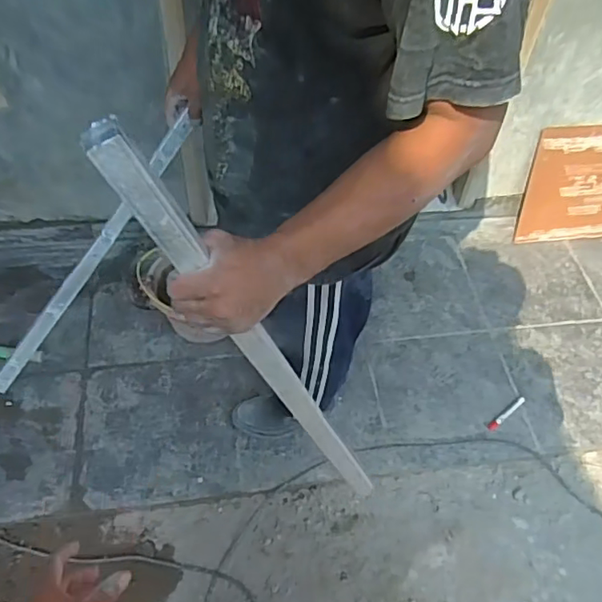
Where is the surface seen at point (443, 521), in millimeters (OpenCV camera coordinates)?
(366, 565, 1449)

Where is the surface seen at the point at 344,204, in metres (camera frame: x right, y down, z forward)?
(0.042, -0.094, 0.550)

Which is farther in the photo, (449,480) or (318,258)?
(449,480)

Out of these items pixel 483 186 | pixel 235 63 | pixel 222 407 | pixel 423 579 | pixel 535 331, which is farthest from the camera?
pixel 483 186

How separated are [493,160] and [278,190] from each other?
4.630 feet

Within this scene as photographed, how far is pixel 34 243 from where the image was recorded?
5.997ft

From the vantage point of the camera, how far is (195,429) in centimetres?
149.6

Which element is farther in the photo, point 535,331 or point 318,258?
point 535,331

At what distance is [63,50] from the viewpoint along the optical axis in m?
1.38

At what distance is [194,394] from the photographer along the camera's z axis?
1.56 meters

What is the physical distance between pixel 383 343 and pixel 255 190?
1002 mm

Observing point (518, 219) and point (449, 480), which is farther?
point (518, 219)

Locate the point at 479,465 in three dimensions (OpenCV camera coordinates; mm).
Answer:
(472, 436, 1500)

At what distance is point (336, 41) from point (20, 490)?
4.305 feet

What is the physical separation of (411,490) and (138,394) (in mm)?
772

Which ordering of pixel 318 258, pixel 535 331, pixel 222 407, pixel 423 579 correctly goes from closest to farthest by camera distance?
pixel 318 258 < pixel 423 579 < pixel 222 407 < pixel 535 331

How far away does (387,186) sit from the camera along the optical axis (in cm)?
53.7

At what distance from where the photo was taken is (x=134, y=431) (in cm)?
148.0

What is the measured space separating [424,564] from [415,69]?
48.64 inches

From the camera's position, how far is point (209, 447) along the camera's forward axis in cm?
147.1

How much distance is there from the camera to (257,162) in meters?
0.73

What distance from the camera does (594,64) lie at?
168.1 cm

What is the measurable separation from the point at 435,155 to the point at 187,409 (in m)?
1.17
